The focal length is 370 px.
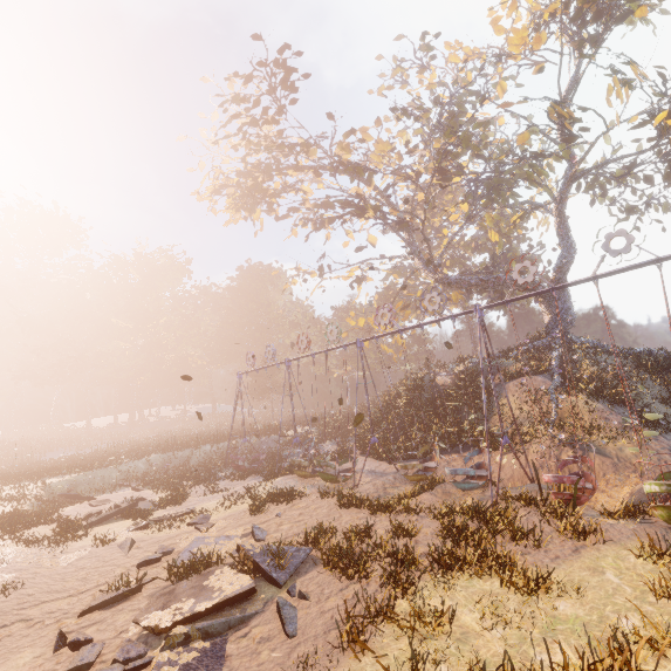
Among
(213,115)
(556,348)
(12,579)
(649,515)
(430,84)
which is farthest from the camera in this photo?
(430,84)

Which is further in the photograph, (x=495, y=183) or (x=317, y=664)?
(x=495, y=183)

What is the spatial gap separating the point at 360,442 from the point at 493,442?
8.50 metres

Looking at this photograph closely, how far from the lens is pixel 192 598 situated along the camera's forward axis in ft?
25.8

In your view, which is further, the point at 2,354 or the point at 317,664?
the point at 2,354

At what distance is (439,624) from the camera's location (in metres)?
5.90

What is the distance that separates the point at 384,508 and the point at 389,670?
269 inches

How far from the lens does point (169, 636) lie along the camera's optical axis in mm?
6569

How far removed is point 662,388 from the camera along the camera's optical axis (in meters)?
17.6

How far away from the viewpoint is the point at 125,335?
67.9 metres

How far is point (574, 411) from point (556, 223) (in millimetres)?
15324

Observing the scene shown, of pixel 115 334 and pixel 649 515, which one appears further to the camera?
pixel 115 334

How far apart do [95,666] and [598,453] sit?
1579cm

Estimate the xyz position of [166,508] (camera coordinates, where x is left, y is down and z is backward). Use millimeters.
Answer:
(7246, 7486, -16624)

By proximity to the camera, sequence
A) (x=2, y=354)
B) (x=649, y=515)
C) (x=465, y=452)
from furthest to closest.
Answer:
1. (x=2, y=354)
2. (x=465, y=452)
3. (x=649, y=515)

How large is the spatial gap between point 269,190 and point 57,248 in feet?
186

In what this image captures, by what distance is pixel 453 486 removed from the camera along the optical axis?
14.0 meters

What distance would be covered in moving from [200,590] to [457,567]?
5.43 meters

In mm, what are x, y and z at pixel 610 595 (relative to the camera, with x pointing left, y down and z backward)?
(-4608, 4335, -6145)

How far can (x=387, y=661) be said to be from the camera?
5522 mm

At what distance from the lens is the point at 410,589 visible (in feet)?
22.5

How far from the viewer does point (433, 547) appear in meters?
8.94

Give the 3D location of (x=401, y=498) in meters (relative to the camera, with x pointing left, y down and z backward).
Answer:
(-2.33, 5.67, -13.09)
